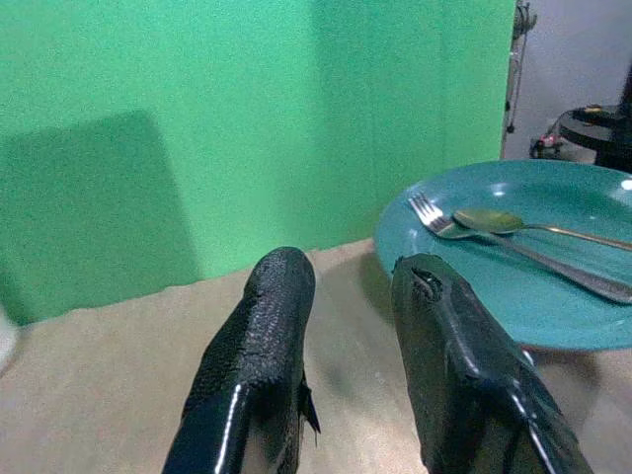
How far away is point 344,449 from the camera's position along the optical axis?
0.831ft

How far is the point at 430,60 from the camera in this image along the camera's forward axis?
40.9 cm

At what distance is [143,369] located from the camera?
34.0 centimetres

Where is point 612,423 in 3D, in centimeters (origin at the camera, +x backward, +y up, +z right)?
(-25.0, -11.5, 18.1)

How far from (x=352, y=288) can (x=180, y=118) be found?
0.23m

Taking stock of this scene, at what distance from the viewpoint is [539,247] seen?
327 mm

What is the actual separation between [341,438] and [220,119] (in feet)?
0.94

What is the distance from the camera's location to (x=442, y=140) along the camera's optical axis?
45.2 centimetres

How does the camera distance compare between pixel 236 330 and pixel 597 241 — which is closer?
pixel 236 330

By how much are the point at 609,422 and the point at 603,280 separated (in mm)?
92

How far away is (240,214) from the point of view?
1.394ft

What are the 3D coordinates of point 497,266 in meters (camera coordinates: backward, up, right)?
(-0.320, -0.023, 0.141)

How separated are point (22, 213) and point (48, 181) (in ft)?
0.13

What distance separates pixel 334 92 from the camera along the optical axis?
0.40 meters

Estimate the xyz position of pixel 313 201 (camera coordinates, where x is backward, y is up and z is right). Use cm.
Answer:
(-44.1, 3.9, -0.6)

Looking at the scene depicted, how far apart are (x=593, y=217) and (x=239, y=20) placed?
342 millimetres

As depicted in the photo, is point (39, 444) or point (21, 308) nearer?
point (39, 444)

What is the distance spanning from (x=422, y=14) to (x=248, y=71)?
0.577ft

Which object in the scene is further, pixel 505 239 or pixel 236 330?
pixel 505 239

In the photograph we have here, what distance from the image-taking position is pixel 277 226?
0.44 m

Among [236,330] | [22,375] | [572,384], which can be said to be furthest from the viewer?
[22,375]

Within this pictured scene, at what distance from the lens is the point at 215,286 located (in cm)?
43.5

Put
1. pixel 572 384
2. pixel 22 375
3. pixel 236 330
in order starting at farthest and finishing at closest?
1. pixel 22 375
2. pixel 572 384
3. pixel 236 330
